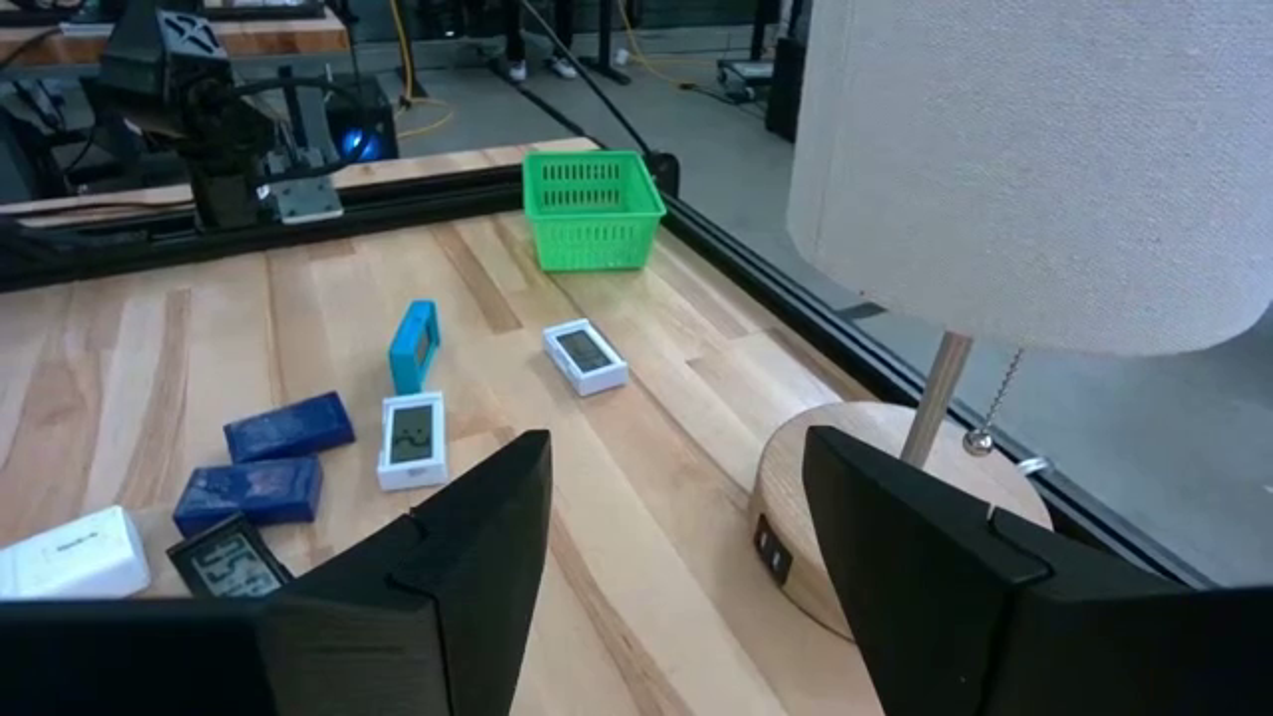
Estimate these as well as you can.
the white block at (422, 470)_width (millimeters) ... 34
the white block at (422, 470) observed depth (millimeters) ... 346
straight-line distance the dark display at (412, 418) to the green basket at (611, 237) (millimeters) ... 235
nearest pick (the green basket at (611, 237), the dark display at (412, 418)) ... dark display
